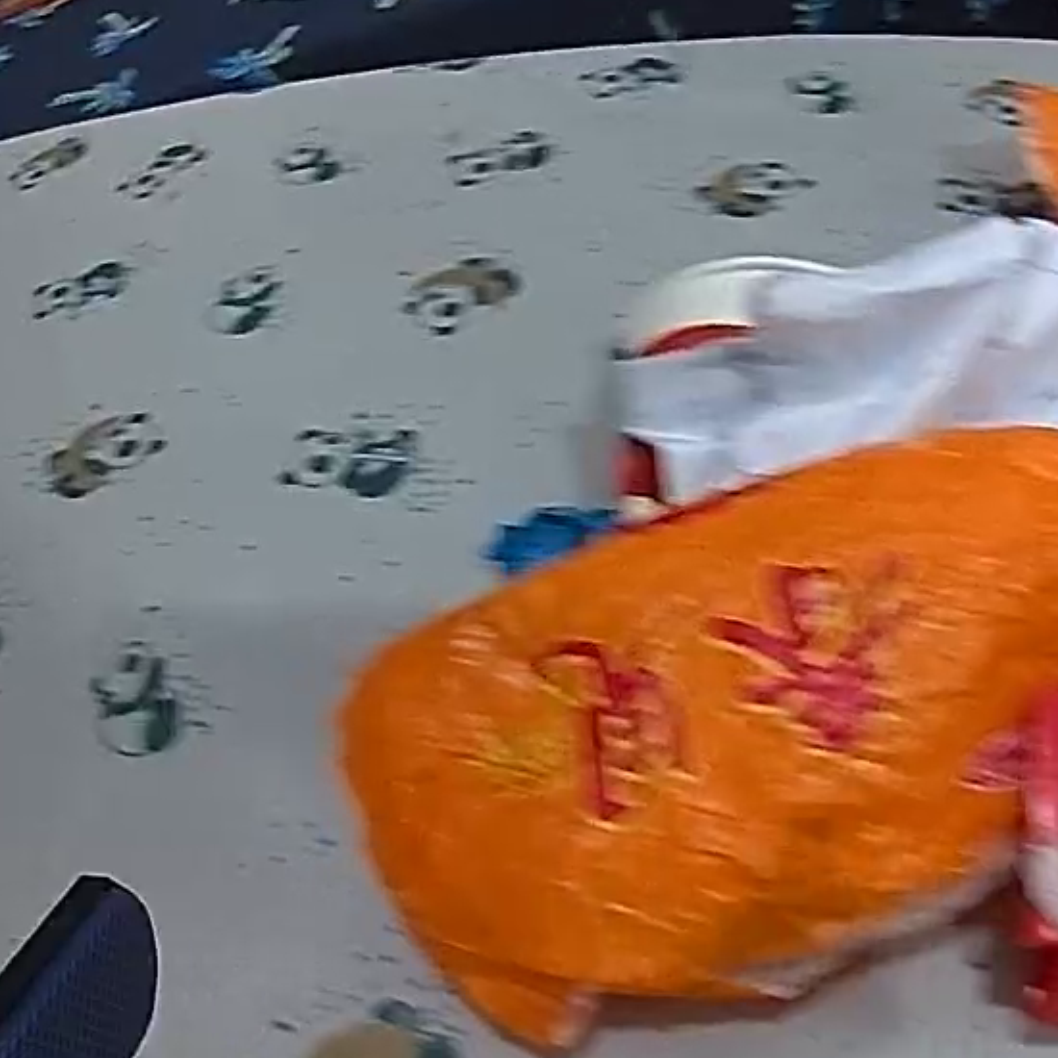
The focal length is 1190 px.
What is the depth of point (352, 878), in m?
0.227
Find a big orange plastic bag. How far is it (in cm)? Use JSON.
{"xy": [714, 751], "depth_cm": 19.0}
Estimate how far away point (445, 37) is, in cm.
56.6
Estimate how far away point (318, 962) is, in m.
0.215
